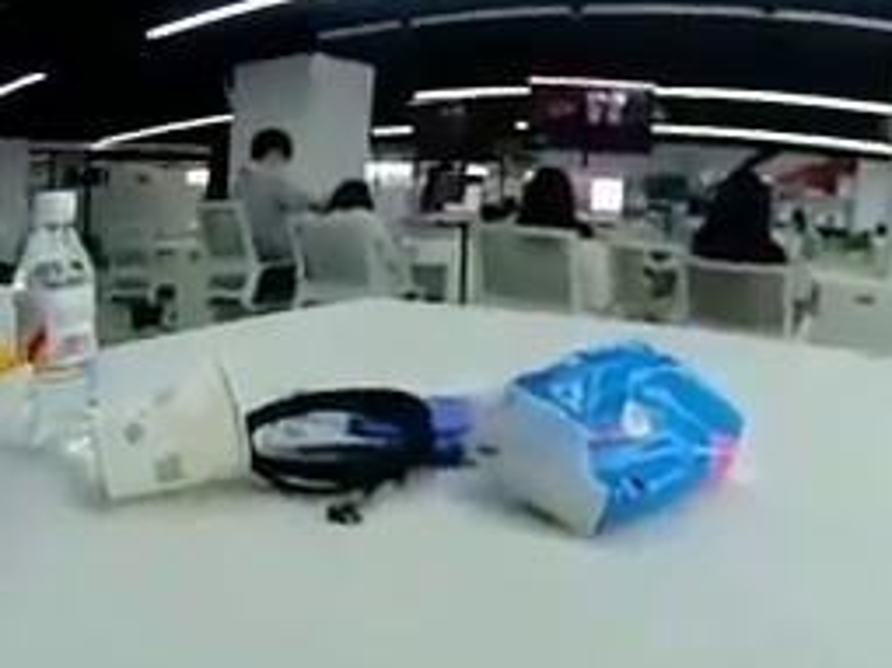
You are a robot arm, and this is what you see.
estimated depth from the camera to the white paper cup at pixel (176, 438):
36.5 cm
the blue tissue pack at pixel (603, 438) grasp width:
9.9 cm
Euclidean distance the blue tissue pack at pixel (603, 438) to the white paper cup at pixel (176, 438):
23.0 cm
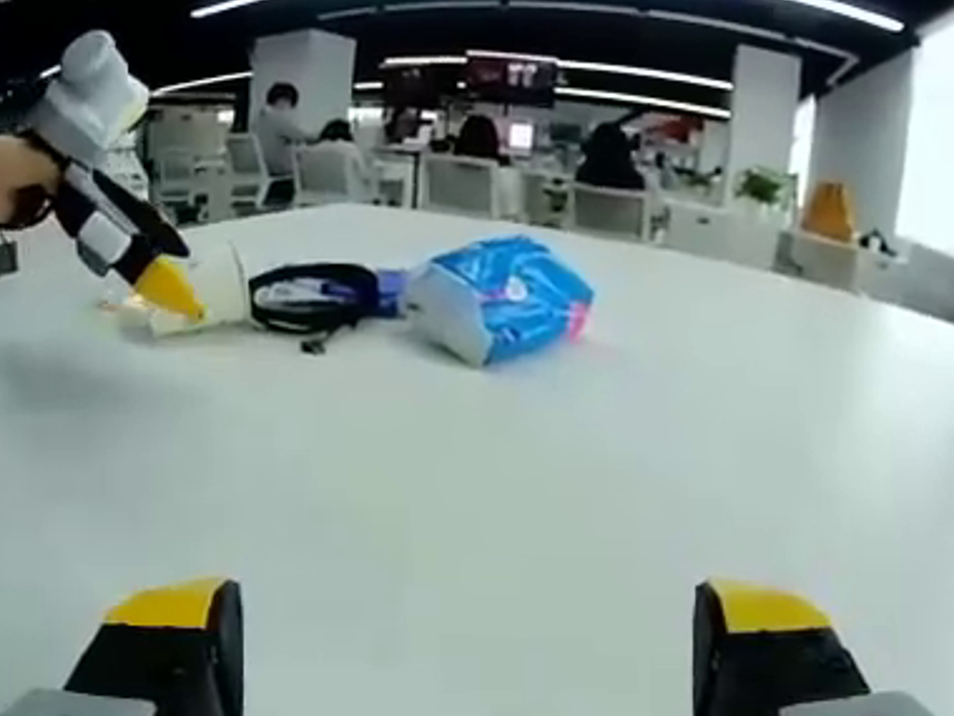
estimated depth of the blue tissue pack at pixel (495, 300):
40.2 cm
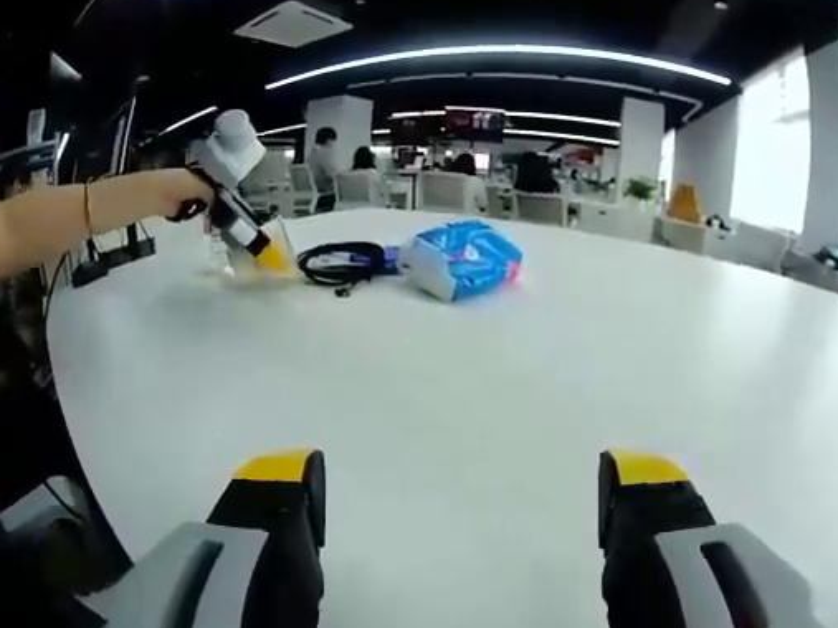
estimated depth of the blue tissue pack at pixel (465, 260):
42.5 cm
